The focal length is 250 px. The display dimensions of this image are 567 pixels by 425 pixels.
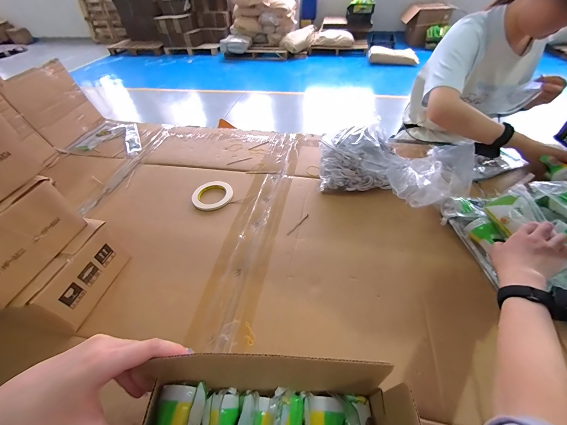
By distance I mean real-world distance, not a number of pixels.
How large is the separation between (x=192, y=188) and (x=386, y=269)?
1.819 ft

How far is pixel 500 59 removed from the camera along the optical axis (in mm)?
762

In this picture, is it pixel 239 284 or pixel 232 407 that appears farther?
pixel 239 284

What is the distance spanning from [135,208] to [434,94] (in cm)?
89.5

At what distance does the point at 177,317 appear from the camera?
47.0 centimetres

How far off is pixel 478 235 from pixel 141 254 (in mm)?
752

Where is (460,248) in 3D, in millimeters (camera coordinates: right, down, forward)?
(386, 78, 534)

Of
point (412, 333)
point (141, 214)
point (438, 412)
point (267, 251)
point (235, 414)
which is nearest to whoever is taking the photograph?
point (235, 414)

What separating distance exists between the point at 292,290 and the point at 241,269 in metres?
0.117

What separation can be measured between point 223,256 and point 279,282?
14.5cm

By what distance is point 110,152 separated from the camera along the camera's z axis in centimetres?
87.3

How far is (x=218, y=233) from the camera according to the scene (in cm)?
60.2

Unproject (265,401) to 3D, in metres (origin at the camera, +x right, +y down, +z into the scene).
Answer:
(-0.024, 0.249, 0.324)

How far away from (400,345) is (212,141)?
0.830m

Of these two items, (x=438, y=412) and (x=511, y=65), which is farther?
(x=511, y=65)

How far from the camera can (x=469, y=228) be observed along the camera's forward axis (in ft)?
1.770

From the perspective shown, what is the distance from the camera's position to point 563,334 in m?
0.411

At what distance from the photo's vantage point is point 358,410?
303 mm

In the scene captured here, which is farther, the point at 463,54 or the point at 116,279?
the point at 463,54

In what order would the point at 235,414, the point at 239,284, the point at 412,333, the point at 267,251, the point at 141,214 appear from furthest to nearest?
the point at 141,214 > the point at 267,251 > the point at 239,284 > the point at 412,333 > the point at 235,414

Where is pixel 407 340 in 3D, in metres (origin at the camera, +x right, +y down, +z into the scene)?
(0.209, 0.216, 0.415)

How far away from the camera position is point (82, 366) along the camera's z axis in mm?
212

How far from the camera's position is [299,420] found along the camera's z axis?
0.316 meters
